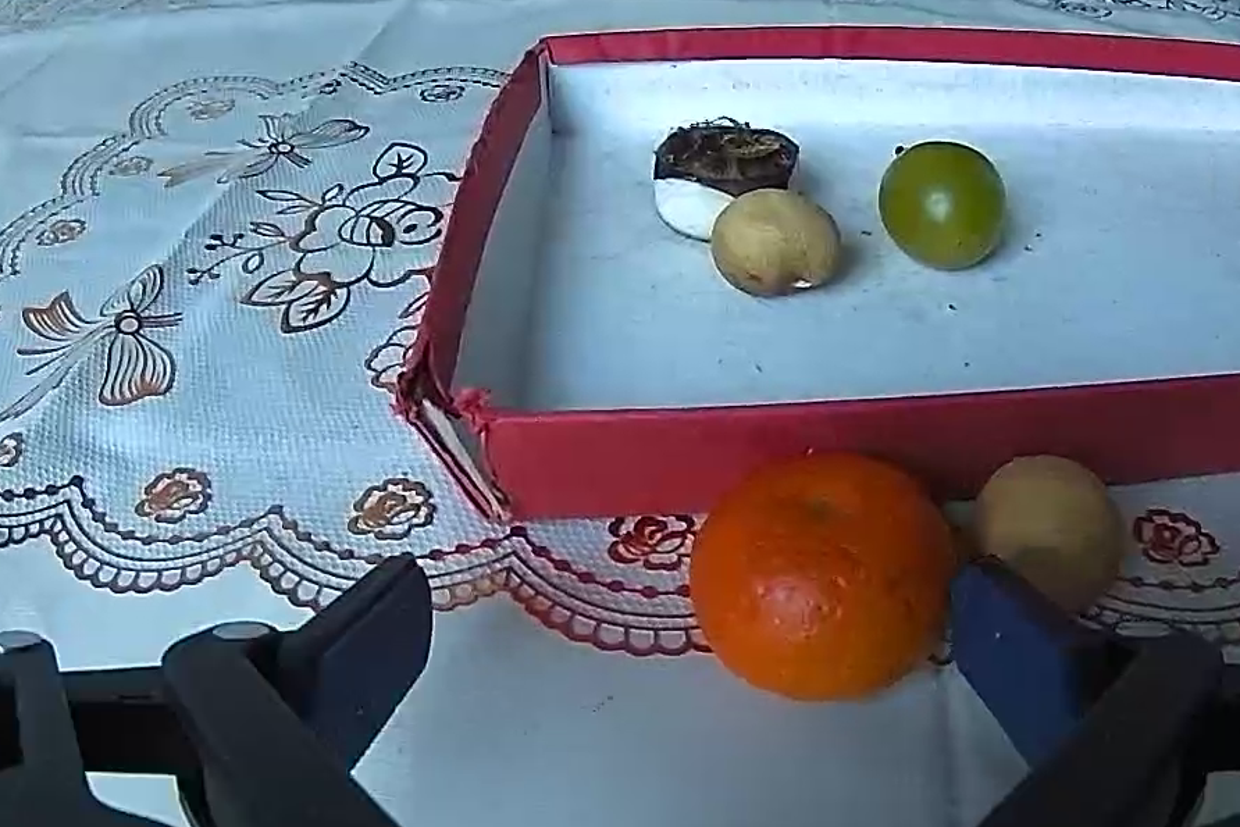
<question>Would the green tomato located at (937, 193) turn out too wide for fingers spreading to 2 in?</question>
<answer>no</answer>
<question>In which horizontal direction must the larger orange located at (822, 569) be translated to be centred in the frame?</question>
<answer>left</answer>
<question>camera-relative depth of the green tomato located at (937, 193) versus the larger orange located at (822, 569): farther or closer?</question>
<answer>farther</answer>
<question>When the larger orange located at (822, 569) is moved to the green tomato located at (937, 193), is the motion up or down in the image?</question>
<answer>up</answer>
